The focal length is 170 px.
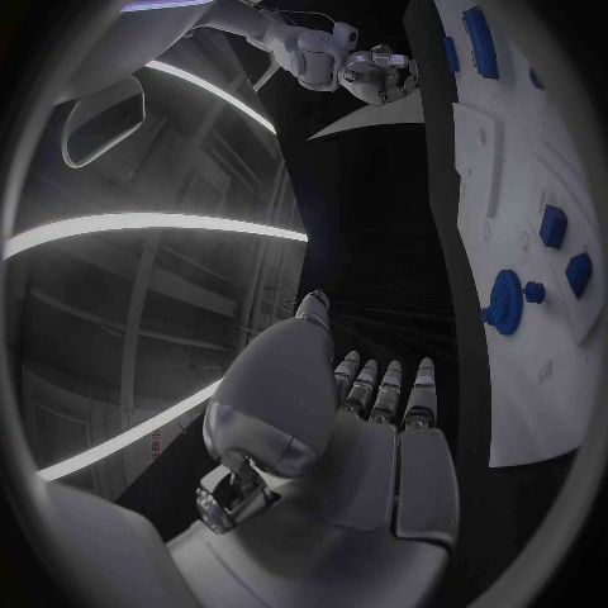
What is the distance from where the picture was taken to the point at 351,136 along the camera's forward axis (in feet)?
3.004

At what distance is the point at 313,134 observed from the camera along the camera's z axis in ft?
3.313

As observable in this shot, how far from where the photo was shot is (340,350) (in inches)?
47.90

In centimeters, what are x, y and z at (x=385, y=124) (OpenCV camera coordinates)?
(47.9, -88.3, 76.9)

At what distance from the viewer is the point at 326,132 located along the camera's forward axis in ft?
3.158

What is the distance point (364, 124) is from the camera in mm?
826

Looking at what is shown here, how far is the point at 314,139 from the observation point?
1.036 m

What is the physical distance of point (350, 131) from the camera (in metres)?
0.893

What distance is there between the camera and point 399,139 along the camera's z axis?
2.612 feet

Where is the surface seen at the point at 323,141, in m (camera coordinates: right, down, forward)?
(0.119, -0.936, 1.017)

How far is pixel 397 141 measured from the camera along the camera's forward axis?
0.810 metres
